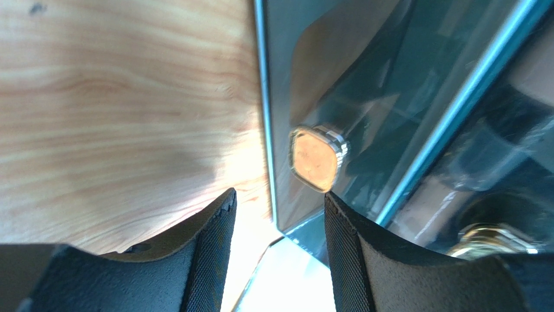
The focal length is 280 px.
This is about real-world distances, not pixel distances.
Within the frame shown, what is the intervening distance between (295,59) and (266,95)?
2.7 centimetres

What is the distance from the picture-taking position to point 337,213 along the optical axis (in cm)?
11.2

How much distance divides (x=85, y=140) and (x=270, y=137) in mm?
104

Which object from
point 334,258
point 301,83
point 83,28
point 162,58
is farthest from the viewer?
point 301,83

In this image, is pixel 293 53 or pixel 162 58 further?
pixel 293 53

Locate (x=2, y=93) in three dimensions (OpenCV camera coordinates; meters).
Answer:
(-0.063, -0.015, 0.063)

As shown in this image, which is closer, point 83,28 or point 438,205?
point 83,28

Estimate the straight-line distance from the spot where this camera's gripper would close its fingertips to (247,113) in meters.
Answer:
0.046

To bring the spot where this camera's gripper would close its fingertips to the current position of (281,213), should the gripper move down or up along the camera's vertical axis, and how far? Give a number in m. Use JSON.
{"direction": "down", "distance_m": 0.031}

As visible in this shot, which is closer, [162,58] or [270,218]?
[162,58]

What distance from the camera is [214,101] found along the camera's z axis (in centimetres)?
12.3

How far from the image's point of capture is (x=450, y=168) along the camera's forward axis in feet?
0.352

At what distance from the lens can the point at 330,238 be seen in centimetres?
12.4

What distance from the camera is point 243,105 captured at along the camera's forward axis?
0.143 metres

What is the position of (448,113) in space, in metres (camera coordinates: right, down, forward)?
(0.058, -0.016, 0.096)

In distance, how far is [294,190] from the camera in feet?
0.703

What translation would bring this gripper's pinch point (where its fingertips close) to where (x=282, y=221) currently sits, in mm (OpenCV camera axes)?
(2, 40, 117)

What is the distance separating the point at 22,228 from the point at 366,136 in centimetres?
12.6

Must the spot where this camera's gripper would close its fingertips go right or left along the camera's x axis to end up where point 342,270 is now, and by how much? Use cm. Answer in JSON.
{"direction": "right", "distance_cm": 2.3}

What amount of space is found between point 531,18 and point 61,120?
12.6 centimetres

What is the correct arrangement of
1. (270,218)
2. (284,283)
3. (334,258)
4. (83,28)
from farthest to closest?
(284,283), (270,218), (334,258), (83,28)

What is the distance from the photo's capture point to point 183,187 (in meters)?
0.136

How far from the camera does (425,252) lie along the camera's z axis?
7.2 centimetres

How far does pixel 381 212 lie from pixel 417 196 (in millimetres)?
22

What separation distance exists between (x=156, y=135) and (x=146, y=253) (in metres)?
0.052

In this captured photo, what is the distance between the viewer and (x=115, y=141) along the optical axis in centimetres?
9.3

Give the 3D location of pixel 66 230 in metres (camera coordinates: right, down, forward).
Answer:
(-0.073, 0.024, 0.094)
